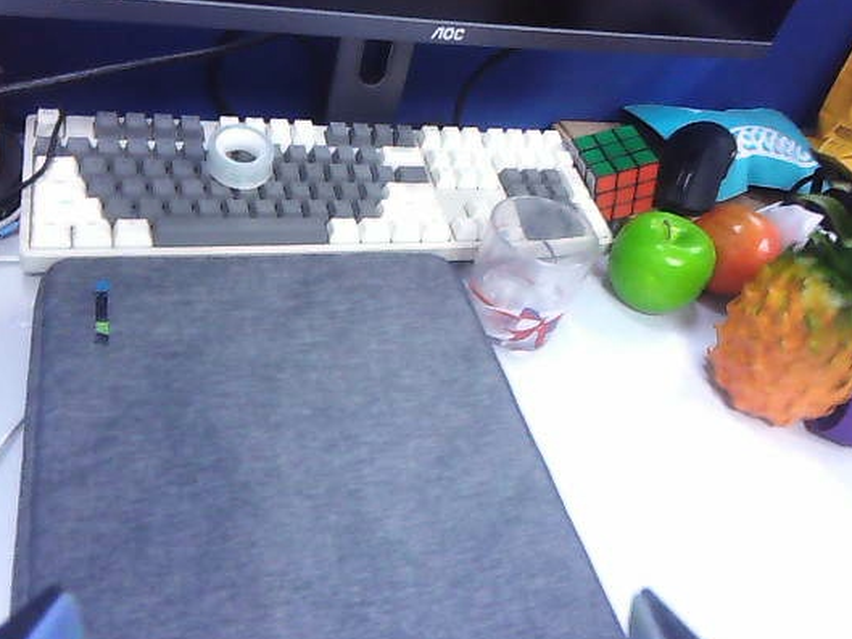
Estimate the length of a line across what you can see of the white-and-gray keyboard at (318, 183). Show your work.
Physical span: about 42.6 cm
Edge pixels: (24, 192), (578, 176)
Span in pixels = sqrt((578 - 24)^2 + (192 - 176)^2) = 554 px
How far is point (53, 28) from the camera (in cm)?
52.1
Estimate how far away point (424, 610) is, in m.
0.353
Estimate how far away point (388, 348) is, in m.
0.466
